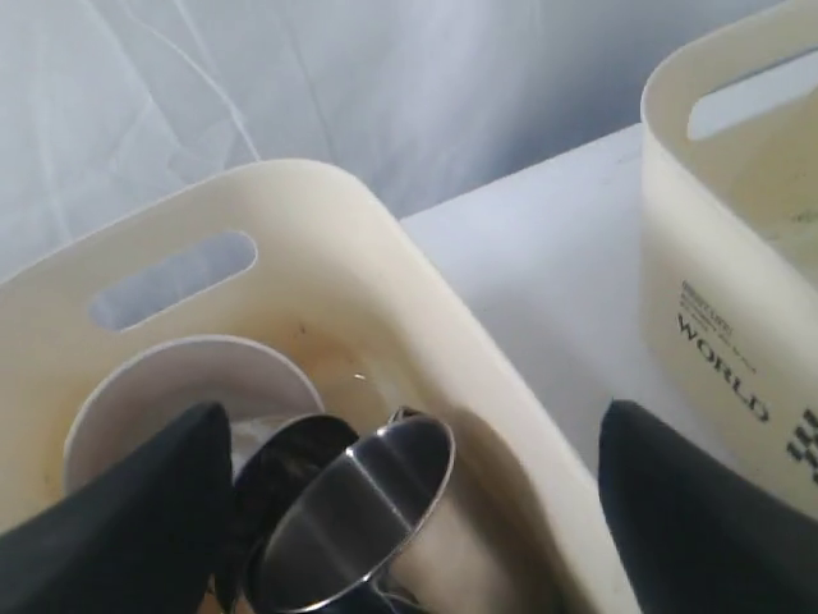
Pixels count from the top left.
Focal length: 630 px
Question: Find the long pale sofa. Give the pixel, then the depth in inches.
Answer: I can't spot any long pale sofa.

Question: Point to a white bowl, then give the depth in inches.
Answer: (179, 385), 10.5 inches

